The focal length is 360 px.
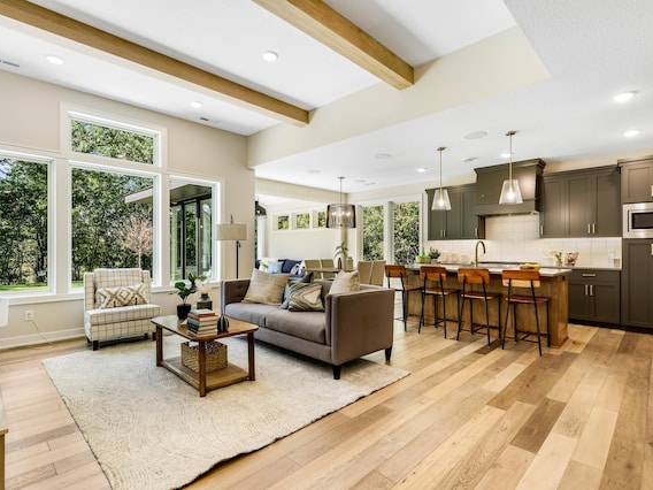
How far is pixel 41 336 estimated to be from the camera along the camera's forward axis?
4.36 metres

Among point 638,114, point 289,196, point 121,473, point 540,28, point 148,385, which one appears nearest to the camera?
point 121,473

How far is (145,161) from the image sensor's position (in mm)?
5268

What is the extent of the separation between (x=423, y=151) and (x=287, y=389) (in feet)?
12.8

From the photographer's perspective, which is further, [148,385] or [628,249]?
[628,249]

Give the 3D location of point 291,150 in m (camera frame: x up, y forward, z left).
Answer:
(1.46, 5.53, 0.54)

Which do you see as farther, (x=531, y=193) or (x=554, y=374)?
(x=531, y=193)

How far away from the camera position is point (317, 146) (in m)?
5.10

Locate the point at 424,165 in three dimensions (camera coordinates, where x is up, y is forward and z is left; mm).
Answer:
(1385, 6183, -1711)

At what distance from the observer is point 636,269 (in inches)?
188

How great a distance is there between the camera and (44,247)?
452 cm

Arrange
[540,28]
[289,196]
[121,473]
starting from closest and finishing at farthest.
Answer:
[121,473], [540,28], [289,196]

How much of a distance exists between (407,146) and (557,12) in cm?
281

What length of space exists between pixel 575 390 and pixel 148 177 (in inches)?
226

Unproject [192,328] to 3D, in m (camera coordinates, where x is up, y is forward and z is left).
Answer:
(-0.69, 3.00, 1.11)

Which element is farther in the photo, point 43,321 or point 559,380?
point 43,321

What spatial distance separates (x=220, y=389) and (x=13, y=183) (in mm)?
3741

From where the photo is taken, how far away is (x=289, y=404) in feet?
8.68

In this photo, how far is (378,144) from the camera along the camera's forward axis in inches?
193

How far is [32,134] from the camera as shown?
14.1ft

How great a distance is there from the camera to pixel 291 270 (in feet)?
29.6

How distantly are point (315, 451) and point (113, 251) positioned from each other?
170 inches

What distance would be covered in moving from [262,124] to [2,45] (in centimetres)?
308
